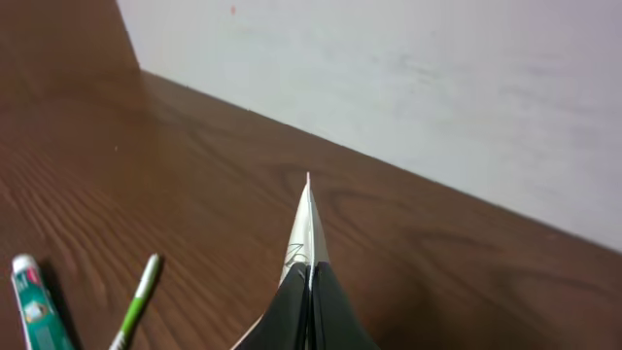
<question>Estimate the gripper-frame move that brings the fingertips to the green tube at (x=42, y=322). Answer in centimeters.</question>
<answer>left 22.8 cm; down 15.6 cm; forward 11.7 cm</answer>
